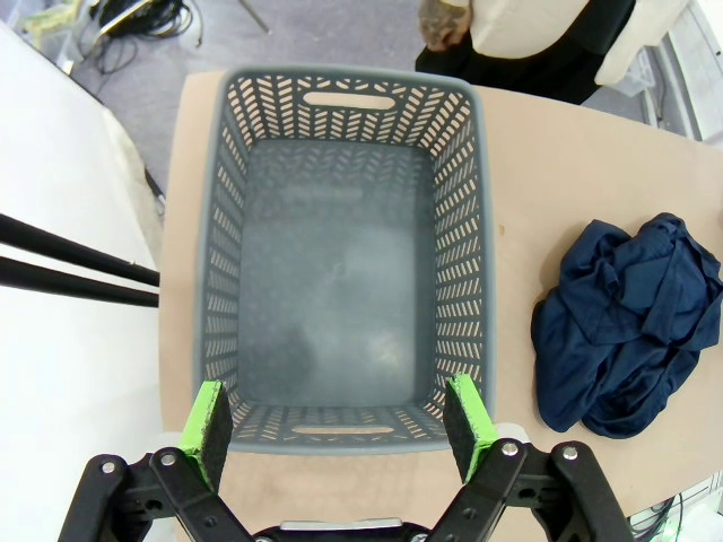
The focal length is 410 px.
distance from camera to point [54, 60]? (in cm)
115.7 cm
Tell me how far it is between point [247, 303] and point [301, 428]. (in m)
0.143 m
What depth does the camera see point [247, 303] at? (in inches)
15.8 in
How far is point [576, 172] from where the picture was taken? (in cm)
47.4 cm
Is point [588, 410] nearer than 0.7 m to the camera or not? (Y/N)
Y
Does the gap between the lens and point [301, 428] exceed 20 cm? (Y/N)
Y
